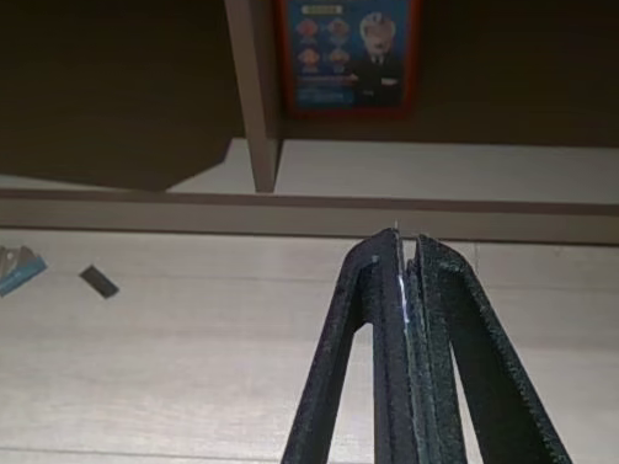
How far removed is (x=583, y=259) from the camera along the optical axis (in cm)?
84.6

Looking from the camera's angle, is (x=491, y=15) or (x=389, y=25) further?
(x=491, y=15)

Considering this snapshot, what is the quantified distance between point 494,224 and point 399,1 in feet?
0.802

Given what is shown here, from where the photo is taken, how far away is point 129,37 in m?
0.947

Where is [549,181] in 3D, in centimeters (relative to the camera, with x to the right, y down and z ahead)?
(24.6, -5.1, 81.3)

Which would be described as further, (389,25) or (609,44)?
(609,44)

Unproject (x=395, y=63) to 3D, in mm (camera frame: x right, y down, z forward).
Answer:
(87, -167, 808)

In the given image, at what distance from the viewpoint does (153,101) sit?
89.0 cm

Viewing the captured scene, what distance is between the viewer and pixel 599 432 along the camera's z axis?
0.734 meters

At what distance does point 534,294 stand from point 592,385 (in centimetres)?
11.3

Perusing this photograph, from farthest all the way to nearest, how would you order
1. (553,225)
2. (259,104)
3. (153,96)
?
(153,96) → (553,225) → (259,104)

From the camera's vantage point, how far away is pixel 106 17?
38.05 inches

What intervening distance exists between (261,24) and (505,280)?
362mm

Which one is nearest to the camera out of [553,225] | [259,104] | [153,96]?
[259,104]

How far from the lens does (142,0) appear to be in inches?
38.58

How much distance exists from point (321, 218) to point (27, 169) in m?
0.311

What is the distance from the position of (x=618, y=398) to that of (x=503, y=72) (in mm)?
377

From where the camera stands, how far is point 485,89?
88.5 cm

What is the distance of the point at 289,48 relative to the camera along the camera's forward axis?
0.799 metres

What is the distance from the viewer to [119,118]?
0.879 m

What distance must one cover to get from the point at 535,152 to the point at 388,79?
17.2 centimetres

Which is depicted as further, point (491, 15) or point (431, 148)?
point (491, 15)

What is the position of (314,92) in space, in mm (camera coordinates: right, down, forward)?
(6, -144, 844)
